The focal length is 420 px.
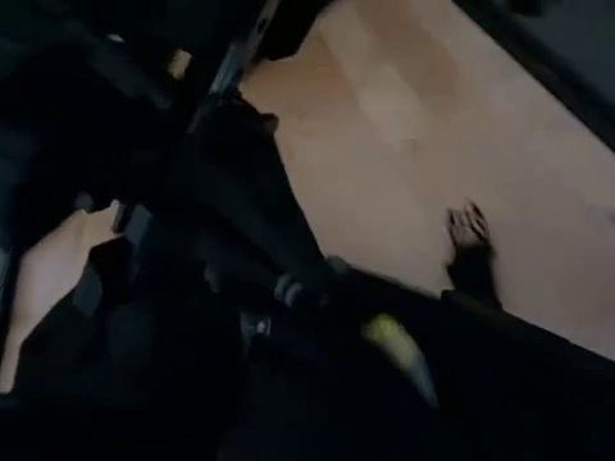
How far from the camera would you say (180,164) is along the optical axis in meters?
0.163

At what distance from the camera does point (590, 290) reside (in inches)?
9.53

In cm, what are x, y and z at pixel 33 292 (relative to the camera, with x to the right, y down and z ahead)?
(-42.1, 9.6, 62.5)

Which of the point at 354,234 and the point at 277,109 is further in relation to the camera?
the point at 277,109

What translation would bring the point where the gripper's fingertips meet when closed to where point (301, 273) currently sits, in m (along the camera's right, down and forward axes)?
(-0.011, -0.002, 0.063)

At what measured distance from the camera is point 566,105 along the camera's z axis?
0.296 meters

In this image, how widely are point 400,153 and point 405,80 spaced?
0.084 metres

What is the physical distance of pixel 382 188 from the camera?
13.92 inches

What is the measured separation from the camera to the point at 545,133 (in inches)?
11.67

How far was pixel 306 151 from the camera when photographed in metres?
0.425

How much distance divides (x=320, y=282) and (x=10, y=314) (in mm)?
668

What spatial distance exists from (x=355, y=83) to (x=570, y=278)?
276mm

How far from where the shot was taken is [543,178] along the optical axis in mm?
283

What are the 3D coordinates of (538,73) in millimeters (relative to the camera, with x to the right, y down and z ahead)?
(176, -120, 318)

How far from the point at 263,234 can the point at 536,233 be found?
19.6 cm

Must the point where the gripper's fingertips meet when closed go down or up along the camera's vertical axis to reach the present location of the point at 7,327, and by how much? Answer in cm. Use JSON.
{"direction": "down", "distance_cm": 12.8}

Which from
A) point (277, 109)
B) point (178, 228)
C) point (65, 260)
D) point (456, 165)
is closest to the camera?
point (178, 228)

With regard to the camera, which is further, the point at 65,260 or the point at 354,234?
the point at 65,260

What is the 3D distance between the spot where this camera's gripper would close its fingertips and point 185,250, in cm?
9.9

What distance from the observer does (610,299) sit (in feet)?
0.771

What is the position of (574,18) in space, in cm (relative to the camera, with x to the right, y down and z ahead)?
(20.7, -16.5, 32.4)

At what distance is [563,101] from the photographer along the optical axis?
298 mm

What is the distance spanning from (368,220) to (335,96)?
0.530ft

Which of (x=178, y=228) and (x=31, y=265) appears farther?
(x=31, y=265)

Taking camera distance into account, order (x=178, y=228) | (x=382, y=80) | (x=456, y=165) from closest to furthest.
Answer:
(x=178, y=228) < (x=456, y=165) < (x=382, y=80)

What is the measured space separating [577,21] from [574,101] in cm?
7.9

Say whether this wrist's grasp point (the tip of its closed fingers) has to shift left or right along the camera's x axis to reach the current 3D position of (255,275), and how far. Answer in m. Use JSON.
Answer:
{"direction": "left", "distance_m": 0.031}
